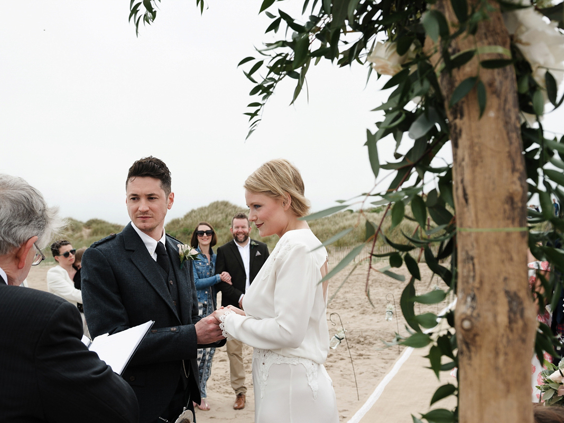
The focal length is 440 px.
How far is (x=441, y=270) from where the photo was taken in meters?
0.86

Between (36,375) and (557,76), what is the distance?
1.55 meters

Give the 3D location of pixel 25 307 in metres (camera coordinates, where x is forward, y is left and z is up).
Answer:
(1.37, 0.80, -0.30)

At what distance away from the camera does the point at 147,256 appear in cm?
252

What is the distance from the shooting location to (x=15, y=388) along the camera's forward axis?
1.34 metres

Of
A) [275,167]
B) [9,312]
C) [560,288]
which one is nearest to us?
[560,288]

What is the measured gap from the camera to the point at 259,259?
20.9ft

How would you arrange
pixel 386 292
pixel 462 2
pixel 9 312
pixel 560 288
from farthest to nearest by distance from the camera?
pixel 386 292
pixel 9 312
pixel 560 288
pixel 462 2

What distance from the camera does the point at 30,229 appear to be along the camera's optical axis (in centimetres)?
159

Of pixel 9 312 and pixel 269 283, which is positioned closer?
pixel 9 312

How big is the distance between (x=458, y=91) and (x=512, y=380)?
1.39 ft

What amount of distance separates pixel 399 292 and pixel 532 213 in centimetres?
1278

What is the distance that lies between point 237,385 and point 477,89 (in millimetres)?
5603

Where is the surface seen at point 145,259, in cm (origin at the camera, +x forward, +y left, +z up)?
(249, 77, -27)

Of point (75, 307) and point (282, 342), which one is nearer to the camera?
point (75, 307)

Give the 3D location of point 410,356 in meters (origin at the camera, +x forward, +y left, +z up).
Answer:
(6.09, -1.77, -1.99)

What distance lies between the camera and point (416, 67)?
82cm

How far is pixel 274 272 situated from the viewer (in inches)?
88.3

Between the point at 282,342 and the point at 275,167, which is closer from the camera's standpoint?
the point at 282,342

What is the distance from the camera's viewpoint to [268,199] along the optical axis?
8.18 ft

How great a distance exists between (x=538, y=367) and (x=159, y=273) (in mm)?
3387

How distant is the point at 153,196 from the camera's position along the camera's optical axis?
267 cm

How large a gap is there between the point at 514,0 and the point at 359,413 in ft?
14.2
